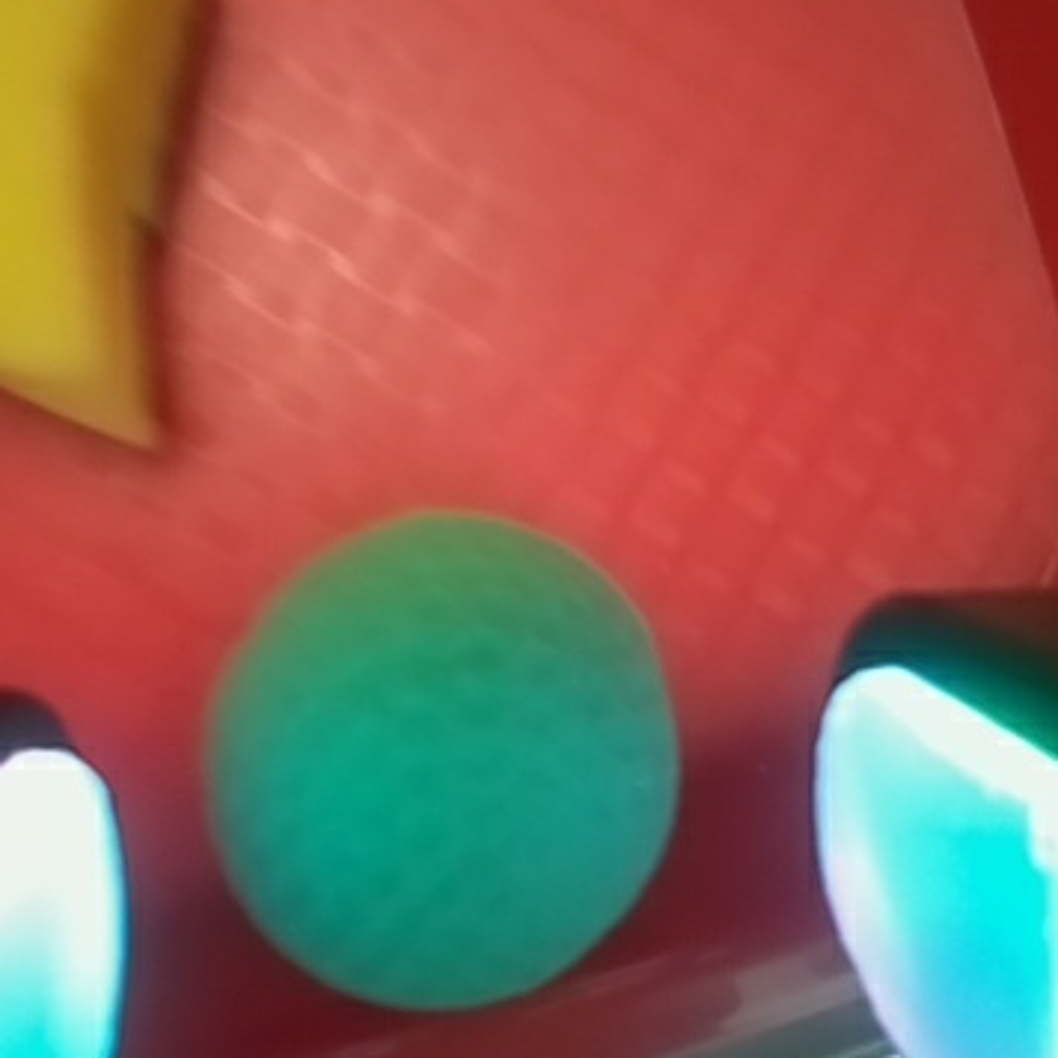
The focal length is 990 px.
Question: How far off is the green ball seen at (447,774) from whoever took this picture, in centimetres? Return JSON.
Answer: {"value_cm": 7.6}

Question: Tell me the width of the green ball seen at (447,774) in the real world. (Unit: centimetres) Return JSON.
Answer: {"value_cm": 3.9}

